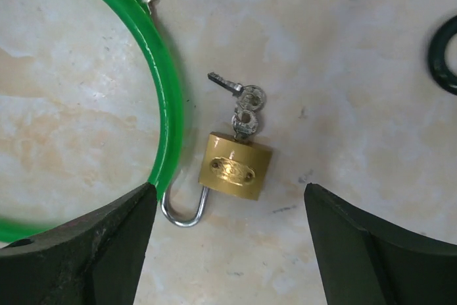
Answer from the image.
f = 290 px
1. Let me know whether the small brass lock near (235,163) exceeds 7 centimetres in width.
nope
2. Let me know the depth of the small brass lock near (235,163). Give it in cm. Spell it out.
sixteen centimetres
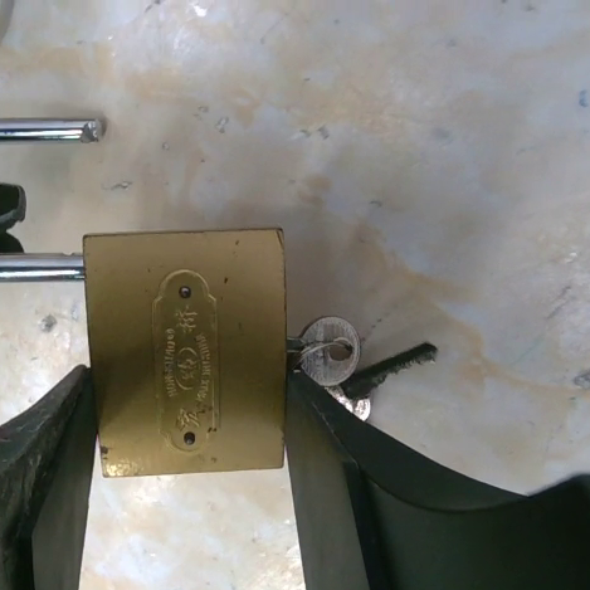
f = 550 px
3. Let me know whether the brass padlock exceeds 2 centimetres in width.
yep
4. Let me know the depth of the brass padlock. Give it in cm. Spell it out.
thirteen centimetres
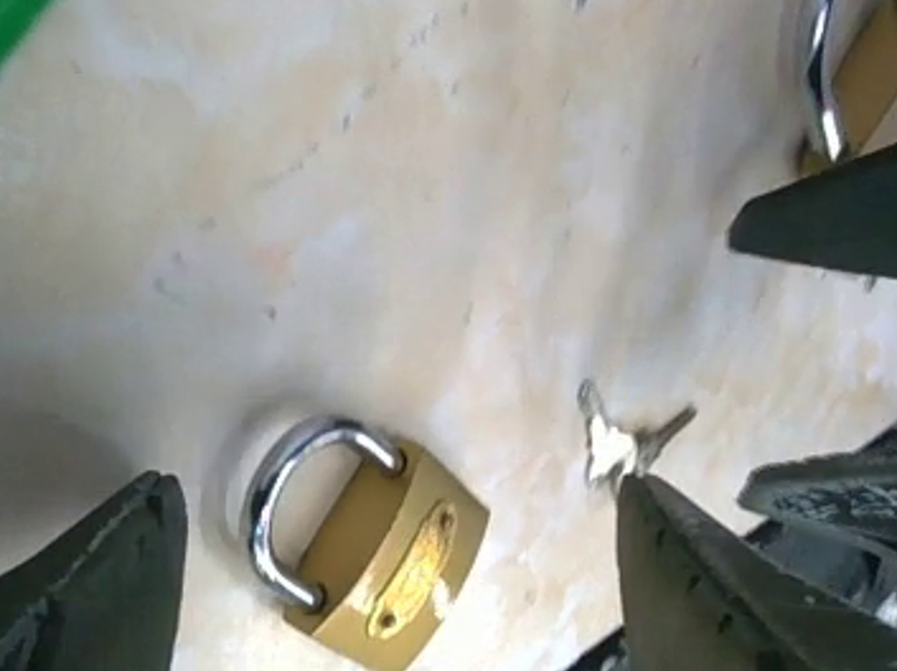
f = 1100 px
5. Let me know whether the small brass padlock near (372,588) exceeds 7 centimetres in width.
nope
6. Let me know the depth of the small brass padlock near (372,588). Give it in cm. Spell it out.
eighteen centimetres
